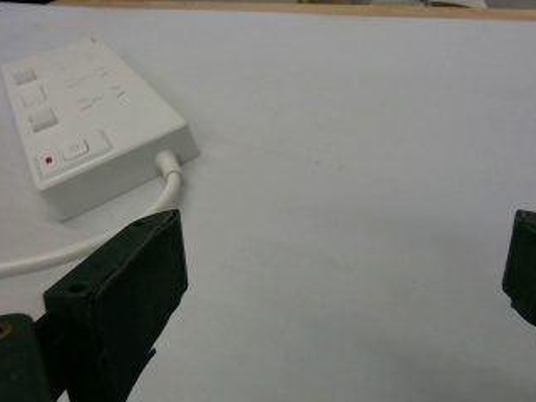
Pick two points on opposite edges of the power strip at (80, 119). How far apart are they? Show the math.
Physical size ≈ 8.4 cm
Edges: (24, 148), (148, 86)
Size in pixels = √((148 − 24)² + (148 − 86)²) = 139 px
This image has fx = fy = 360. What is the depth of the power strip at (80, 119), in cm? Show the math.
Distance = focal length × physical size ÷ size in pixels = 360 × 8.4 ÷ 139 = 21.8 cm
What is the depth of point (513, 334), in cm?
13.4
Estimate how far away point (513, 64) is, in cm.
27.6
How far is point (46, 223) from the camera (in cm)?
20.1
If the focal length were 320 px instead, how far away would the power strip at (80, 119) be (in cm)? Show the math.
Distance = focal length × physical size ÷ size in pixels = 320 × 8.4 ÷ 139 = 19.3 cm
